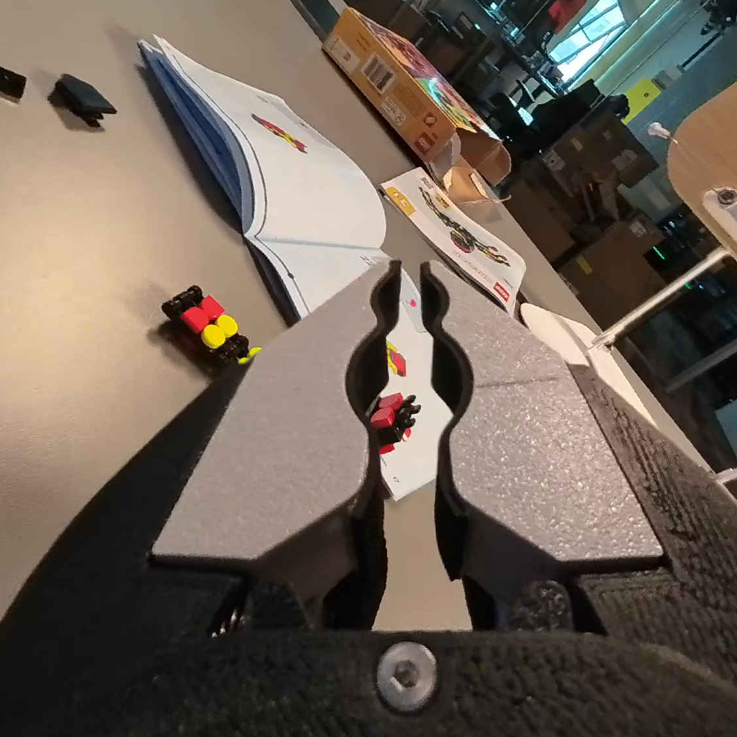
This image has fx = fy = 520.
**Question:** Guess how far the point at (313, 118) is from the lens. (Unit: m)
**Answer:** 0.370m

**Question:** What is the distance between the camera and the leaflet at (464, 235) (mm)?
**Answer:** 423mm

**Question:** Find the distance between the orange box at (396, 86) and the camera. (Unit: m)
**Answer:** 0.450m

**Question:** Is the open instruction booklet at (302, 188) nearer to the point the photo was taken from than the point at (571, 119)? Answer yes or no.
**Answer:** yes

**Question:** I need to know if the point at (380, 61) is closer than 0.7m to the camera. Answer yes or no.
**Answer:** yes

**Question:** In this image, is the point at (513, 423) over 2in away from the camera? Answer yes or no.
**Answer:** yes

